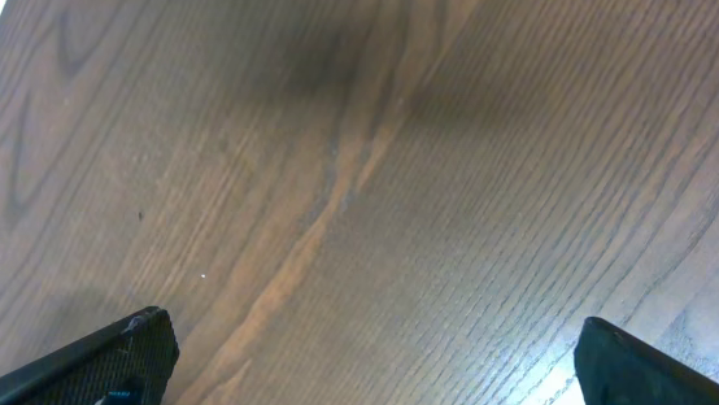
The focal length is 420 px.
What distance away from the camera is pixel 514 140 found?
237 mm

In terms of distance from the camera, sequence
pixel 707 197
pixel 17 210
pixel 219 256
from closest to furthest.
1. pixel 707 197
2. pixel 219 256
3. pixel 17 210

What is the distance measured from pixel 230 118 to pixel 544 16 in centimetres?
21.2

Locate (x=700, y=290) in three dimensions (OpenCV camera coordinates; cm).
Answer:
(17.6, 4.5, 21.2)

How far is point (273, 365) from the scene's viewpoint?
0.970 ft

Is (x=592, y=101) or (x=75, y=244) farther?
(x=75, y=244)

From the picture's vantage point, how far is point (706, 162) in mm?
208

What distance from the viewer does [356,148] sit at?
26.9cm

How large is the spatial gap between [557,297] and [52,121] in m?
0.41

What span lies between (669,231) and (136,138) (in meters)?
0.36

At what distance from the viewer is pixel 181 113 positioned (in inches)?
12.39

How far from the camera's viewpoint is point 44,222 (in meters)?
0.37

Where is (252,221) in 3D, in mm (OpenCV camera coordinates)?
(-75, 13, 297)

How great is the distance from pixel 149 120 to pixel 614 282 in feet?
1.09

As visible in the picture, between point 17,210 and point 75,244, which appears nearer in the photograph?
point 75,244

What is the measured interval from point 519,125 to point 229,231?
0.21 m

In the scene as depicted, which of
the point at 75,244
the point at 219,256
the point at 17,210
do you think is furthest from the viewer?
the point at 17,210

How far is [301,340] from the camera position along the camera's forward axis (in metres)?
0.29

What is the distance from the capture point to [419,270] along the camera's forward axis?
0.849 feet

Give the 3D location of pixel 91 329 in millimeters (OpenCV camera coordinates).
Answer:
(-222, 105, 354)

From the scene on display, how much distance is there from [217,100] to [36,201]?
0.670 feet

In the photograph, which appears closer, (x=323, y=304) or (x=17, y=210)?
(x=323, y=304)

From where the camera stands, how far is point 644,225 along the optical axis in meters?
0.22
